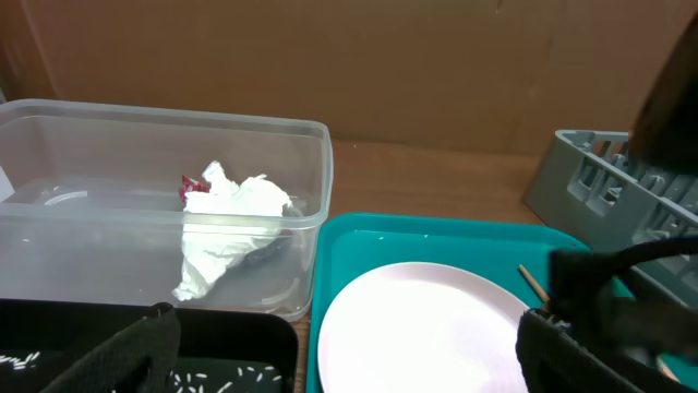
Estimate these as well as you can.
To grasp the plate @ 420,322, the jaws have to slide right.
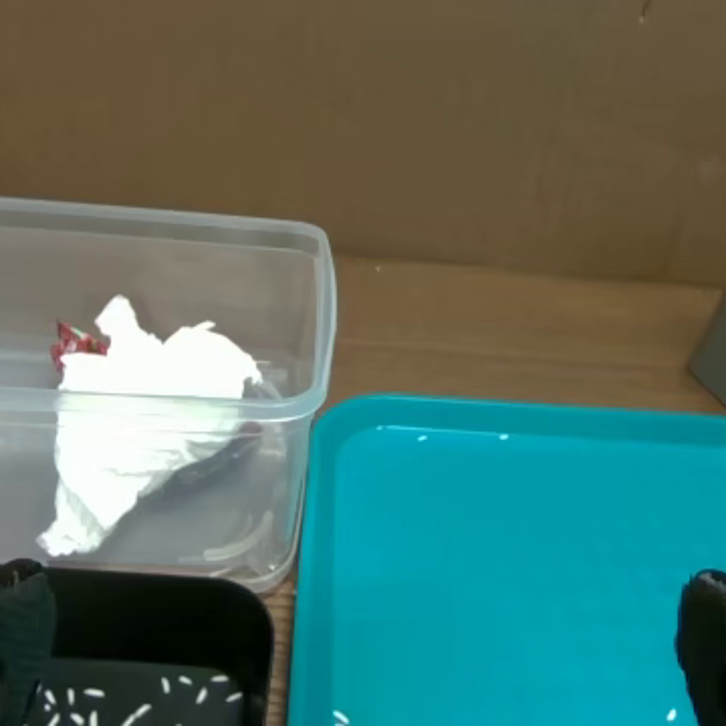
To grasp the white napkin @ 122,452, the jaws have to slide left.
